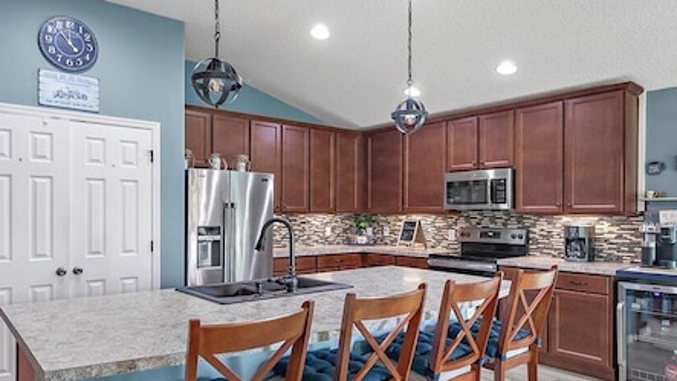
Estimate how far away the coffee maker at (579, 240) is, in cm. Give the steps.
Edges: (579, 224), (579, 261)
Real size ≈ 33.8 cm
Size in pixels = 261 - 224 = 37 px
Focal length ≈ 490 px
Distance = focal length × real size / size in pixels = 490 × 33.8 / 37 = 447.6 cm
